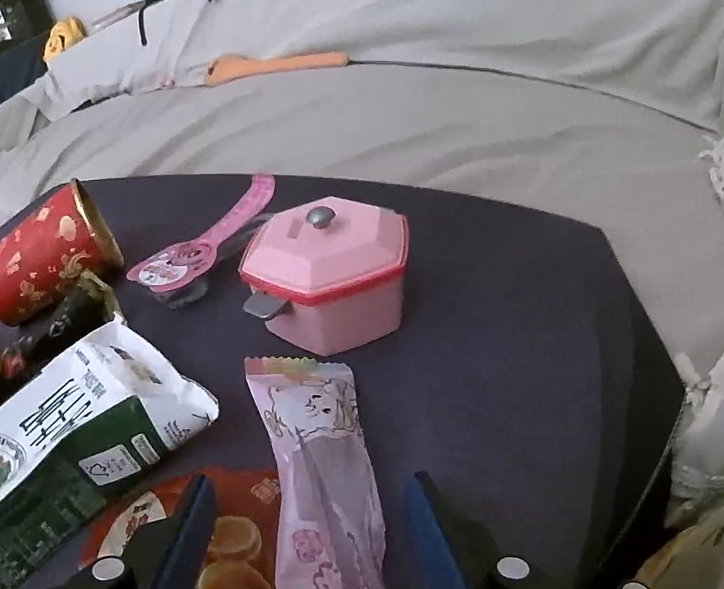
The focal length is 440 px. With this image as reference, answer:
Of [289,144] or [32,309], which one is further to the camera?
[289,144]

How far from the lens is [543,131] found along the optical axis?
16.18 inches

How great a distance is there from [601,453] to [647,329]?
11.6 cm

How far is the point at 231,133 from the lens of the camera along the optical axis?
0.521 m

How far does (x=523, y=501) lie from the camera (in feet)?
0.373

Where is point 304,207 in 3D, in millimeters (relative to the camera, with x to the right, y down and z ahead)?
(-23, -37, 183)

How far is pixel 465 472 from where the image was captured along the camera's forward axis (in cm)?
12.4

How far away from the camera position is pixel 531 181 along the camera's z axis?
1.106 ft

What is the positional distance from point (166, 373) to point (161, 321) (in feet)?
0.246

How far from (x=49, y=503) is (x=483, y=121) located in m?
0.481

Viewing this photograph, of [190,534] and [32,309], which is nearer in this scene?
[190,534]

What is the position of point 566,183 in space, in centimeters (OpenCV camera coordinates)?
(17.0, -9.7, 33.2)

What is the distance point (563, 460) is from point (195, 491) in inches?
4.32

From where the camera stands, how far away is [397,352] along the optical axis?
166mm

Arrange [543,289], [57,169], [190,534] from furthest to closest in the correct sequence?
[57,169] > [543,289] > [190,534]

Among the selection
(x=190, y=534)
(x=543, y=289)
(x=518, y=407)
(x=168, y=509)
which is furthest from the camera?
(x=543, y=289)

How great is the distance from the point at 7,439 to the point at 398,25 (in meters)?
0.840

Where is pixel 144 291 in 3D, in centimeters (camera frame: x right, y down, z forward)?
(-11.8, -0.5, 22.2)

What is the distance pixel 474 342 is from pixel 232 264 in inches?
5.15

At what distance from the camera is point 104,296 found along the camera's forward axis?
19.4cm

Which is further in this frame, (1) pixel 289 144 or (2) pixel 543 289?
(1) pixel 289 144

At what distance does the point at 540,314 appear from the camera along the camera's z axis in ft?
0.572

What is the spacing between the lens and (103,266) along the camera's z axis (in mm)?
219
